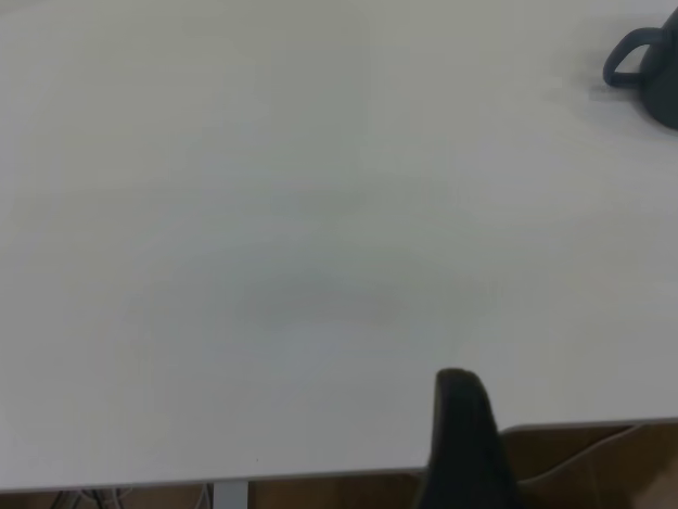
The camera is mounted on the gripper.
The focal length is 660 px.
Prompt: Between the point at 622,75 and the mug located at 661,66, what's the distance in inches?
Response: About 1.7 inches, straight-line.

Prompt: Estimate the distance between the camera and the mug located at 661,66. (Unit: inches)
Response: I'd estimate 20.9 inches.

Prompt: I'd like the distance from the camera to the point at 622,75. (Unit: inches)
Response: The point at 622,75 sits about 22.5 inches away.

